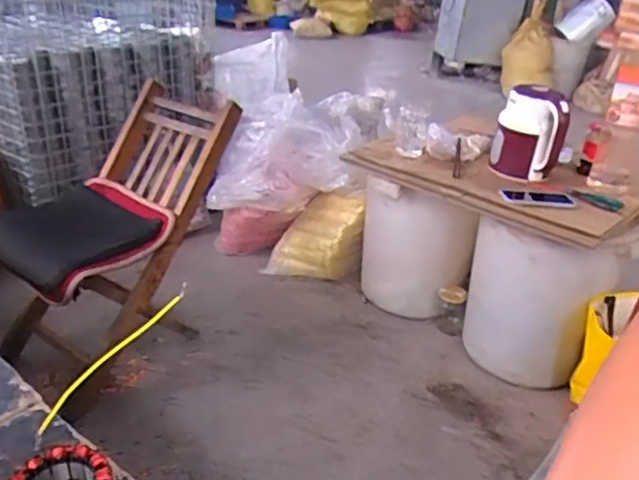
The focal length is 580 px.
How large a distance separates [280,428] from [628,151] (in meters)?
1.055

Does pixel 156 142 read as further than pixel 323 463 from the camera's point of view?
Yes

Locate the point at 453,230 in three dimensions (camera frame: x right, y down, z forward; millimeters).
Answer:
(349, -26, 1524)

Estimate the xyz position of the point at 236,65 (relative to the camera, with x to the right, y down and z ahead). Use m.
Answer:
(-0.314, -0.663, 2.210)

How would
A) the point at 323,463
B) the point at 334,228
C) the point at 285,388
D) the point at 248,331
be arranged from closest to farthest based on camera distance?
the point at 323,463 < the point at 285,388 < the point at 248,331 < the point at 334,228

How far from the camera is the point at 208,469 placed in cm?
120.9

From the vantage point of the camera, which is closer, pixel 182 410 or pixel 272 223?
pixel 182 410

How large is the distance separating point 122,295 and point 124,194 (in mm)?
306

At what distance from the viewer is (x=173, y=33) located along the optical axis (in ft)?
6.391

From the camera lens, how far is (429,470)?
49.97 inches

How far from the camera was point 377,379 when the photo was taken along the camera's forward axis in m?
1.494

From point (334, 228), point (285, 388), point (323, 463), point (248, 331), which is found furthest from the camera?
point (334, 228)

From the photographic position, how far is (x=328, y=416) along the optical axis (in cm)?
136.6

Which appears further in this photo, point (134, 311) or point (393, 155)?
point (393, 155)

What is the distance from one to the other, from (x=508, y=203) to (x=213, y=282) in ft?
3.488

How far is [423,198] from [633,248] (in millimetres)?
484

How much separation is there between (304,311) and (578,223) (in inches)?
31.11

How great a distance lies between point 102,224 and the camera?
1287 mm

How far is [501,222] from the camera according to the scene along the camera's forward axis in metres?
1.348

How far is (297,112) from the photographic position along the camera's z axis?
6.280 feet

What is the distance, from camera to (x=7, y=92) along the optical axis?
1.665 meters

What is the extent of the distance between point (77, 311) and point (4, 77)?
2.370ft

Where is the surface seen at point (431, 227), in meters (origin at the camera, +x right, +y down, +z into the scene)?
(0.295, -0.033, 1.536)
